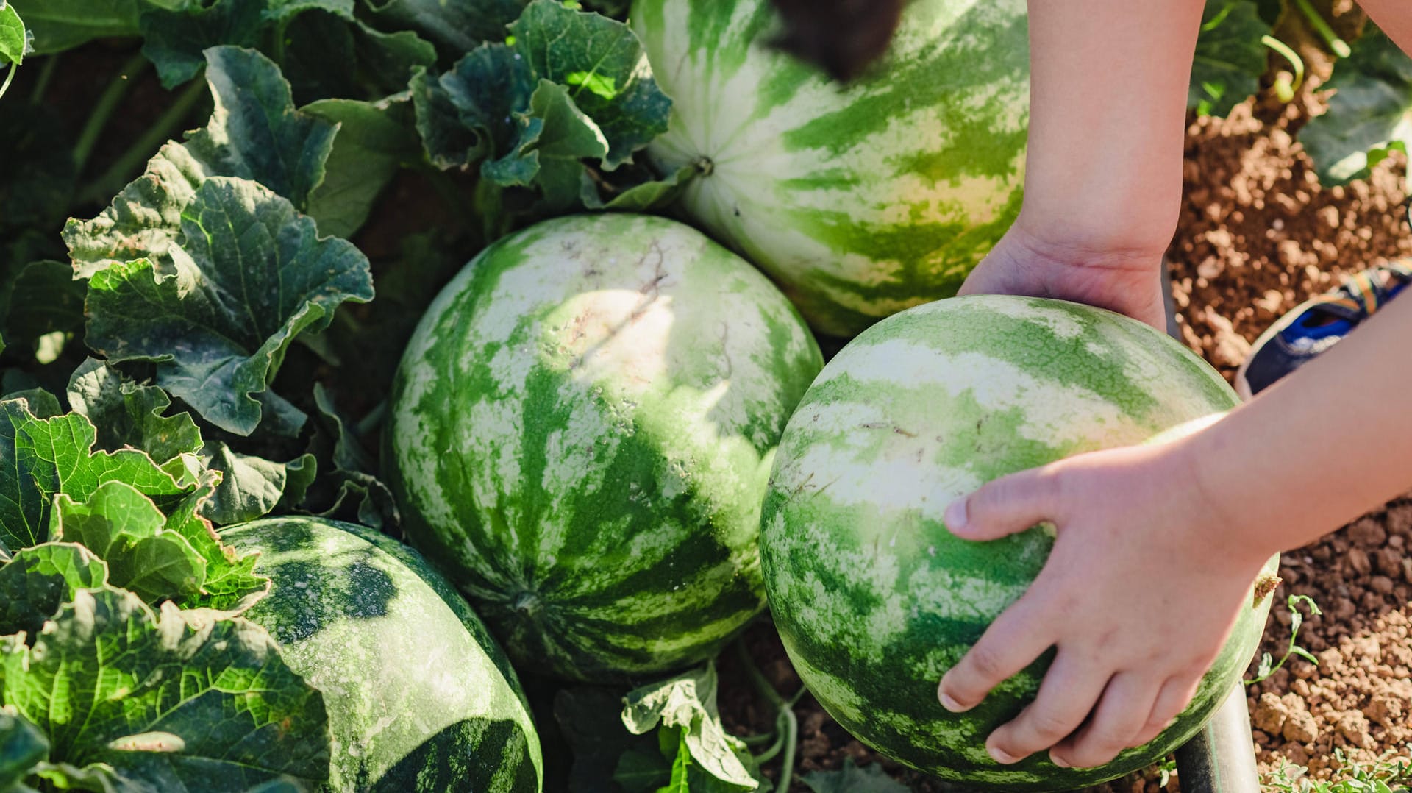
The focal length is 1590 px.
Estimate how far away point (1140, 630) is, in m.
0.58
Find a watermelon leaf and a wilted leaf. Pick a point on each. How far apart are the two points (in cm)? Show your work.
Watermelon leaf: at (226, 299), depth ≈ 74.5 cm
Wilted leaf: at (211, 151), depth ≈ 76.9 cm
Offset in the image plane ≈ 7.4 cm
Depth offset = 76.9 - 74.5 = 2.4 cm
Total distance = √(offset in the image plane² + depth offset²) = √(7.4² + 2.4²) = 7.8 cm
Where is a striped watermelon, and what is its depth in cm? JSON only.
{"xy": [897, 495], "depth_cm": 62.0}
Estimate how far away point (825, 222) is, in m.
0.80
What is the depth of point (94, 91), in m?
1.00
